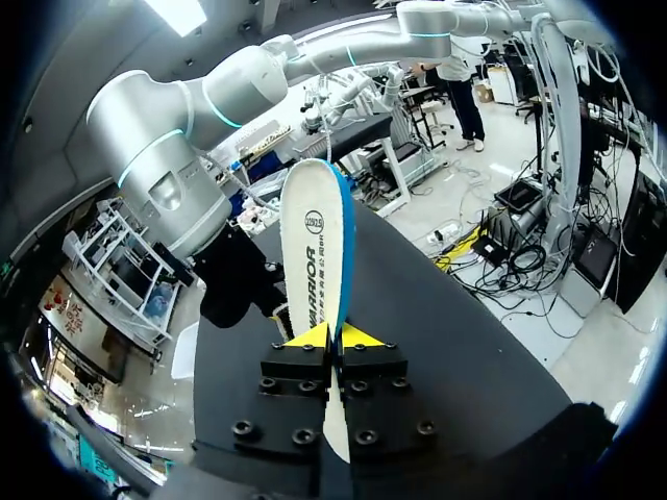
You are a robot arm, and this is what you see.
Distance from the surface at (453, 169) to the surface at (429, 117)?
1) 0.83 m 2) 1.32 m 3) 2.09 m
2) 1.32 m
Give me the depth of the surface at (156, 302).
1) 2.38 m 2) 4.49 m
1) 2.38 m
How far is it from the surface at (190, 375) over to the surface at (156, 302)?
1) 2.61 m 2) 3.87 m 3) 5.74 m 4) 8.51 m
1) 2.61 m
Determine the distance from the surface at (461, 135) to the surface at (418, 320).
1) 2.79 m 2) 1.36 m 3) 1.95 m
1) 2.79 m
